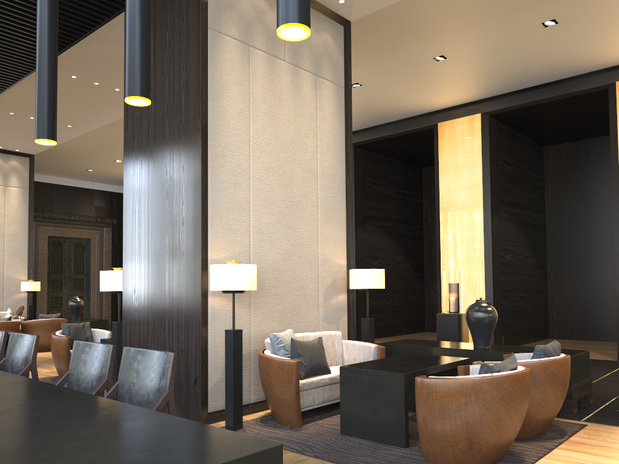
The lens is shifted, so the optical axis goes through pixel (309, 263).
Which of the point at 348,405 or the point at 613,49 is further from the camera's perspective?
the point at 613,49

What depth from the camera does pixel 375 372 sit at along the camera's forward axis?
390cm

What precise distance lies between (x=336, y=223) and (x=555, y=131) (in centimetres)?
673

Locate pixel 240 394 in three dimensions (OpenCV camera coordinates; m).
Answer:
(-0.56, 1.05, 4.29)

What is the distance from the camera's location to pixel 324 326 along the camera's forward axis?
5643mm

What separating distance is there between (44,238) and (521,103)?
12.8 m

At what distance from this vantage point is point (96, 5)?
5.34 meters

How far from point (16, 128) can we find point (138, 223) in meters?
6.67

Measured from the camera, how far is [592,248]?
10851mm

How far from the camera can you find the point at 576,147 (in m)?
11.1

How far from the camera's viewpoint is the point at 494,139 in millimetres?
9563

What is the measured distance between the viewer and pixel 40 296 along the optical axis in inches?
588

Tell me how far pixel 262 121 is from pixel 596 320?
28.9 feet

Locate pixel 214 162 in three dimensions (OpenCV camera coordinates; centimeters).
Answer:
(-82, -87, 462)

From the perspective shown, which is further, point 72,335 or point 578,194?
point 578,194

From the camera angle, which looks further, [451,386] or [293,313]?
[293,313]

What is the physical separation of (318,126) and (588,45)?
4.30 m

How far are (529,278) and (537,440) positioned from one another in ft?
24.0

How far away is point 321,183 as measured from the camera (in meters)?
5.68

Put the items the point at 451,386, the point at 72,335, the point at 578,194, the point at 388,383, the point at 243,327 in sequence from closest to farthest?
1. the point at 451,386
2. the point at 388,383
3. the point at 243,327
4. the point at 72,335
5. the point at 578,194

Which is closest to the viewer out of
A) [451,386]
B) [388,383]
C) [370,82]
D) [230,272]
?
[451,386]

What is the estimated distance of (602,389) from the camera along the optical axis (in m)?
5.76

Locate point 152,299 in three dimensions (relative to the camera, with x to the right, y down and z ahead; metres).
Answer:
(-1.44, 0.33, 4.91)
